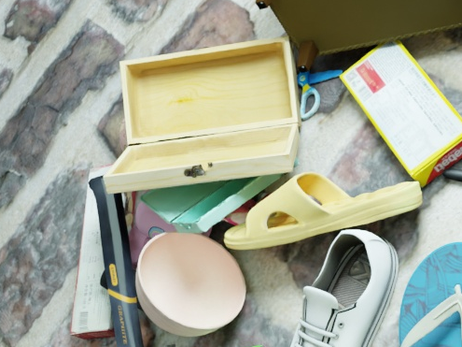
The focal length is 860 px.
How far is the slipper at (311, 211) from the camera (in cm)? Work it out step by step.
Edge pixels: (224, 236), (421, 187)
True size across the view ≈ 25.8 cm
Size in the image = sqrt((421 - 224)^2 + (236 - 187)^2) = 203 px
Distance from the camera = focal length * true size / size in the image = 860 * 25.8 / 203 = 109.3 cm
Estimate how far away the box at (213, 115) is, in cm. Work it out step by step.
Edge pixels: (103, 174), (297, 150)
True size across the view ≈ 26.8 cm
Size in the image = sqrt((297 - 103)^2 + (174 - 150)^2) = 195 px
Distance from the camera = focal length * true size / size in the image = 860 * 26.8 / 195 = 118.2 cm
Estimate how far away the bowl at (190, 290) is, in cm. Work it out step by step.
Edge pixels: (135, 284), (246, 284)
True size across the view ≈ 14.8 cm
Size in the image = 246 - 135 = 111 px
Distance from the camera = focal length * true size / size in the image = 860 * 14.8 / 111 = 114.7 cm
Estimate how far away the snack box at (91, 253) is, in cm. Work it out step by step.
Edge pixels: (92, 170), (95, 338)
True size across the view ≈ 25.7 cm
Size in the image = sqrt((95 - 92)^2 + (338 - 170)^2) = 168 px
Distance from the camera = focal length * true size / size in the image = 860 * 25.7 / 168 = 131.6 cm
